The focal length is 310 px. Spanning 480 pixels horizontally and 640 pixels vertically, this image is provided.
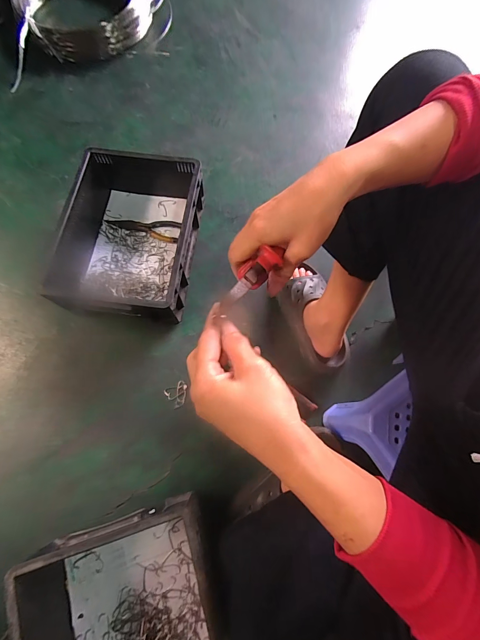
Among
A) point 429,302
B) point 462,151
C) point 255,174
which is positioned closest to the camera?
point 462,151

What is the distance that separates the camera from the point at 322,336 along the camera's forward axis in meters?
0.547

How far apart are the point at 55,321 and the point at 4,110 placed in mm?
649

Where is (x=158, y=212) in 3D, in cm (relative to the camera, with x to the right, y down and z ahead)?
(-18.9, -25.6, 73.2)

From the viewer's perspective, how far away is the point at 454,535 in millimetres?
216

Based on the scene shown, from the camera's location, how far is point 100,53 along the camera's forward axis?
897mm

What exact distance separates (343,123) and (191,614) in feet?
3.651

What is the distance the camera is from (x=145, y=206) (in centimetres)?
73.3

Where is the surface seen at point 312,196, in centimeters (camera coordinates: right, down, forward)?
(6.0, -10.2, 25.2)

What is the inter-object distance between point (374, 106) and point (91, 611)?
32.73 inches

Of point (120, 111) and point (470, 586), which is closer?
point (470, 586)

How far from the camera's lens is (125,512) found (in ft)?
1.745

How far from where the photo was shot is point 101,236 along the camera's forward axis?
71.0cm

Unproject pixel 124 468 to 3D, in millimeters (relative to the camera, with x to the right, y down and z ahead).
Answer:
(-207, 267, 561)

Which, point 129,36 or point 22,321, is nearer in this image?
point 22,321

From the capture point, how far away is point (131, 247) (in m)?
0.703

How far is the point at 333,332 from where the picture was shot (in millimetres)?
522

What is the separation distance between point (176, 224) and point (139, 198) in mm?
125

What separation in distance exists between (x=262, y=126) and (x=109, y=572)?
1022 mm

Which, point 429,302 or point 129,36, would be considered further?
point 129,36

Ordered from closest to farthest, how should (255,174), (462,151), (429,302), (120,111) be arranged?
(462,151), (429,302), (255,174), (120,111)

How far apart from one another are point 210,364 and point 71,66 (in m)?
1.086

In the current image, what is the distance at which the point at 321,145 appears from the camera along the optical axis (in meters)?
0.814
